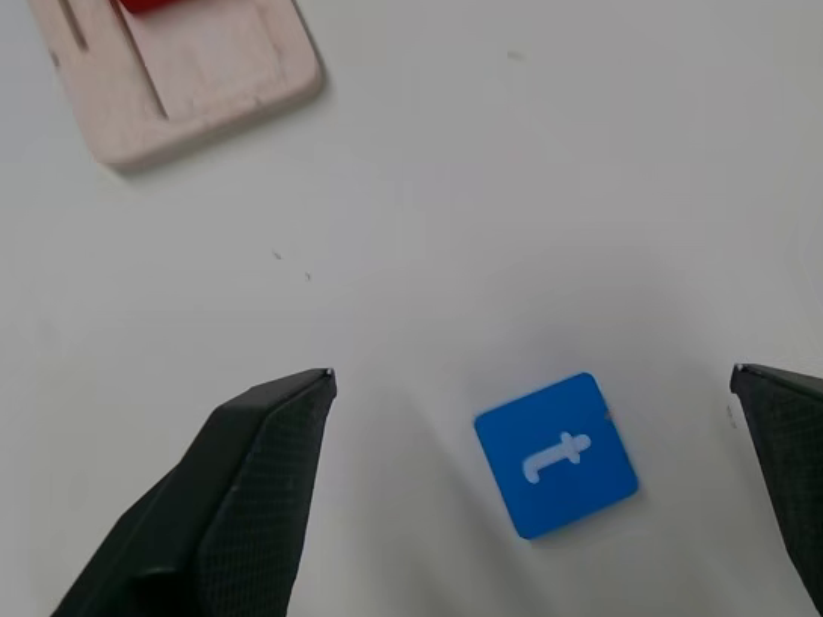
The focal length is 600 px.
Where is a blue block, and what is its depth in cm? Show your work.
Location: (562, 468)
Edges: (530, 395), (582, 517)
Size in the image = √((582 − 530)² + (517 − 395)²) = 133 px
True size ≈ 2.6 cm
Distance = focal length × true size / size in the image = 600 × 2.6 / 133 = 11.7 cm
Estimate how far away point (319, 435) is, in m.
0.10
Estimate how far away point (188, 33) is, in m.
0.14
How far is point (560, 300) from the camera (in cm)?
13.2
